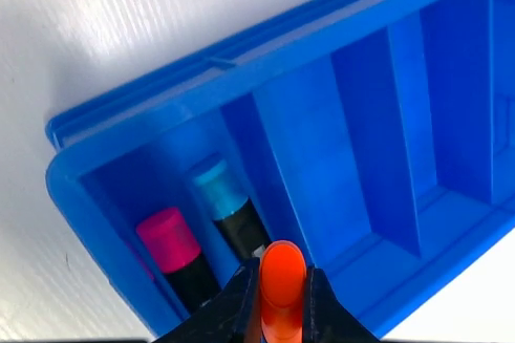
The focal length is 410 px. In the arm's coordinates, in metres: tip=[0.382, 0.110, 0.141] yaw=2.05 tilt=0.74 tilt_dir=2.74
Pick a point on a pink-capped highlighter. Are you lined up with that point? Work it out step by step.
Pink-capped highlighter: at (172, 248)
Where the gripper would land, going straight down: (172, 184)
Offset right in the picture ≈ -0.011 m
Offset up in the picture ≈ -0.032 m
Picture right, in the arm's axes = (cos(yaw), sin(yaw)) = (cos(2.05), sin(2.05)) = (-0.461, 0.887)
Picture up, in the arm's axes = (-sin(yaw), cos(yaw)) = (-0.887, -0.461)
Move = offset right × picture right + offset up × picture up = -0.011 × (-0.461, 0.887) + (-0.032) × (-0.887, -0.461) = (0.033, 0.005) m
Target = tip + move = (0.382, 0.110) + (0.033, 0.005) = (0.415, 0.115) m
Distance to move = √(0.033² + 0.005²) = 0.033 m
Lined up (within 0.02 m)? 0.033 ≥ 0.02, so no
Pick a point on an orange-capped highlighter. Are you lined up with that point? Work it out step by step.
Orange-capped highlighter: at (281, 298)
Where the gripper would land, going straight down: (172, 184)
Offset right in the picture ≈ -0.013 m, after correcting for the viewing angle (in raw pixels, the point is right of the landing spot)
Offset up in the picture ≈ 0.005 m, after correcting for the viewing angle (in raw pixels, the point is below the landing spot)
Picture right, in the arm's axes = (cos(yaw), sin(yaw)) = (cos(2.05), sin(2.05)) = (-0.461, 0.887)
Picture up, in the arm's axes = (-sin(yaw), cos(yaw)) = (-0.887, -0.461)
Move = offset right × picture right + offset up × picture up = -0.013 × (-0.461, 0.887) + 0.005 × (-0.887, -0.461) = (0.002, -0.014) m
Target = tip + move = (0.382, 0.110) + (0.002, -0.014) = (0.384, 0.096) m
Distance to move = √(0.002² + (-0.014)²) = 0.014 m
Lined up (within 0.02 m)? 0.014 < 0.02, so yes
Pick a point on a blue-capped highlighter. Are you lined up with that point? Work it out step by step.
Blue-capped highlighter: at (224, 199)
Where the gripper would land, going straight down: (172, 184)
Offset right in the picture ≈ 0.025 m
Offset up in the picture ≈ -0.011 m
Picture right, in the arm's axes = (cos(yaw), sin(yaw)) = (cos(2.05), sin(2.05)) = (-0.461, 0.887)
Picture up, in the arm's axes = (-sin(yaw), cos(yaw)) = (-0.887, -0.461)
Move = offset right × picture right + offset up × picture up = 0.025 × (-0.461, 0.887) + (-0.011) × (-0.887, -0.461) = (-0.002, 0.027) m
Target = tip + move = (0.382, 0.110) + (-0.002, 0.027) = (0.380, 0.137) m
Distance to move = √((-0.002)² + 0.027²) = 0.027 m
Lined up (within 0.02 m)? 0.027 ≥ 0.02, so no
